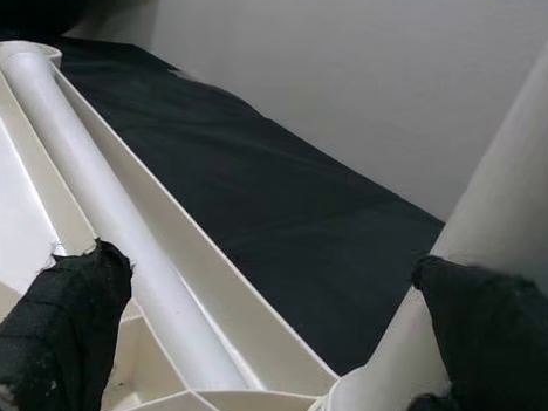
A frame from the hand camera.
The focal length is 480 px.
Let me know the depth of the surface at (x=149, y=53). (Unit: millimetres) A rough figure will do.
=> Measured from the camera, the surface at (x=149, y=53) is 800 mm away.
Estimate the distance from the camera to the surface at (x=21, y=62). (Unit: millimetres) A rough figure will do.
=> Relative to the camera, the surface at (x=21, y=62) sits at a depth of 358 mm.
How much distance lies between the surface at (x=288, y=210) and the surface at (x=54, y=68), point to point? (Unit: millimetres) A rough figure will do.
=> As the crow flies, the surface at (x=288, y=210) to the surface at (x=54, y=68) is 222 mm.
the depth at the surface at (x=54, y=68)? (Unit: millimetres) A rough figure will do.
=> The z-distance from the camera to the surface at (x=54, y=68) is 377 mm.
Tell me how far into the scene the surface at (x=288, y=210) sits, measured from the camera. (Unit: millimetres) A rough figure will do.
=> The camera's distance to the surface at (x=288, y=210) comes out to 403 mm.
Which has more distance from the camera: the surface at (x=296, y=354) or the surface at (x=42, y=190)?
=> Of the surface at (x=42, y=190) and the surface at (x=296, y=354), the one farther from the camera is the surface at (x=42, y=190).
